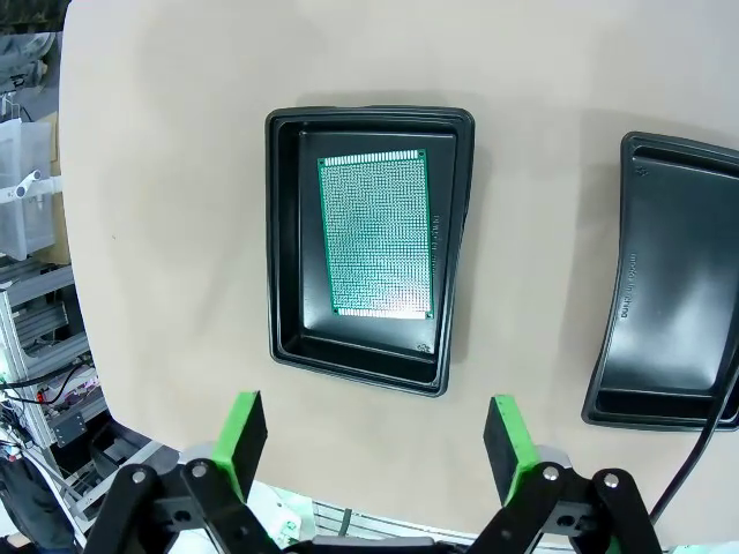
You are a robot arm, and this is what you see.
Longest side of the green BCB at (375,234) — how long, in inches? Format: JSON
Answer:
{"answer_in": 4.7}
